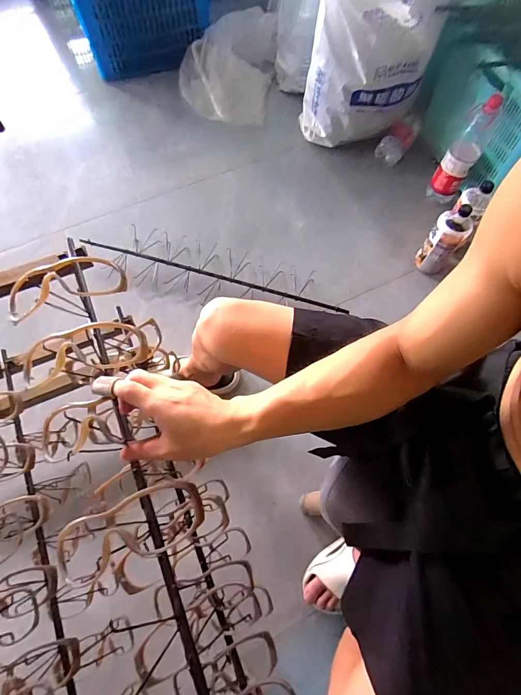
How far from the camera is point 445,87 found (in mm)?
1027

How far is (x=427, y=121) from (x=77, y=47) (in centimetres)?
153.7

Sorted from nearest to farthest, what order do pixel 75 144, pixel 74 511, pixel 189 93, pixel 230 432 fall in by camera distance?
1. pixel 230 432
2. pixel 74 511
3. pixel 75 144
4. pixel 189 93

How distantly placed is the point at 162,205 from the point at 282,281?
1.310ft

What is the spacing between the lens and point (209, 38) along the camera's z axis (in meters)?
1.168

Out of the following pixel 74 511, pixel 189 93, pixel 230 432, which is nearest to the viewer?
pixel 230 432

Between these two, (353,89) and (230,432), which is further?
(353,89)

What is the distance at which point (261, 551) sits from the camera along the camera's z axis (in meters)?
0.752

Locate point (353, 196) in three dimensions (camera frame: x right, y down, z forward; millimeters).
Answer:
(295, -476, 1173)

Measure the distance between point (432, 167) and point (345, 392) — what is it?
3.483 ft

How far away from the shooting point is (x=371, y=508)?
50.8cm

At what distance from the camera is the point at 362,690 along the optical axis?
0.419 metres

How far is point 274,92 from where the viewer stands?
122.5 centimetres

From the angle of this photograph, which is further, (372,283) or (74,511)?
(372,283)

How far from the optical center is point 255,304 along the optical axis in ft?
1.576

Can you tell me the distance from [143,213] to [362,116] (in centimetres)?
67.9

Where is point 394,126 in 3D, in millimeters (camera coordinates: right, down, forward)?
(403, -662, 1114)

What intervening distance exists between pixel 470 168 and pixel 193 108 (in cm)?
87.9

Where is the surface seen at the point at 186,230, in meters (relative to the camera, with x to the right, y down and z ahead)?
(-0.207, -0.326, 1.034)

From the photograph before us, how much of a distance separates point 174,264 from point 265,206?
1.176ft

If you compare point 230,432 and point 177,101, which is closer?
point 230,432

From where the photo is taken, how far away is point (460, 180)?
3.383ft

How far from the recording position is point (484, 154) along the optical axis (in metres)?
0.966
